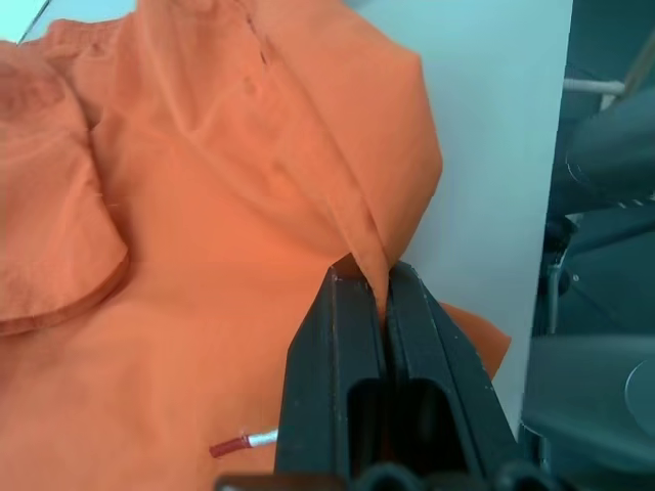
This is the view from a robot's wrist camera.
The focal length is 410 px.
Along the camera's viewing axis, point 93,136 is 21.0cm out.
The distance between the camera and point 105,198 comes out to 19.1cm.
Point 91,127 is at a depth of 22.1cm.
Point 116,67 is at a depth of 21.4cm.
The distance separating point 105,198 and point 93,158 is roughly 2.8cm.
The straight-line distance between point 116,67 and point 46,219 is 9.0cm.
